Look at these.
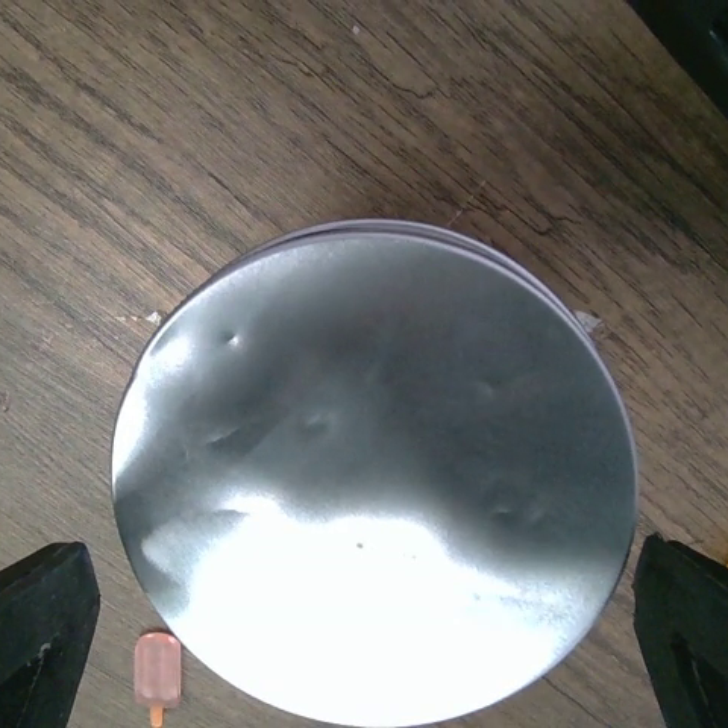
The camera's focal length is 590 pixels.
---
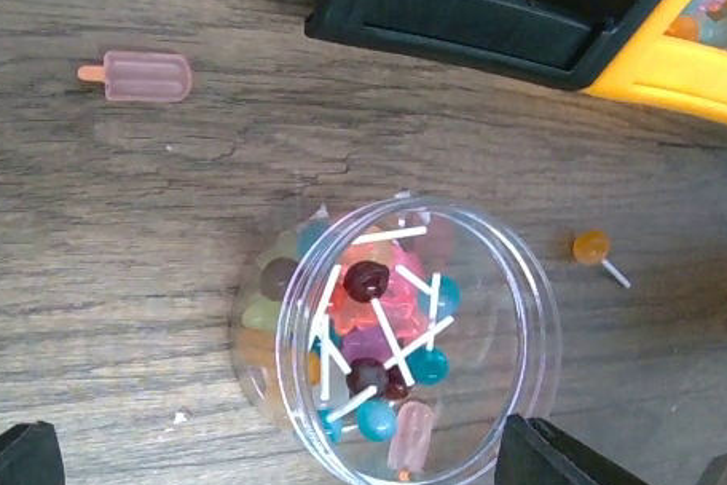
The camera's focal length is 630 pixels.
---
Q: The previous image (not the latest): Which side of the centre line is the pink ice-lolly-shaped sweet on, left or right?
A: Left.
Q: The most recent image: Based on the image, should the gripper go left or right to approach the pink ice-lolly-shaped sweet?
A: Left.
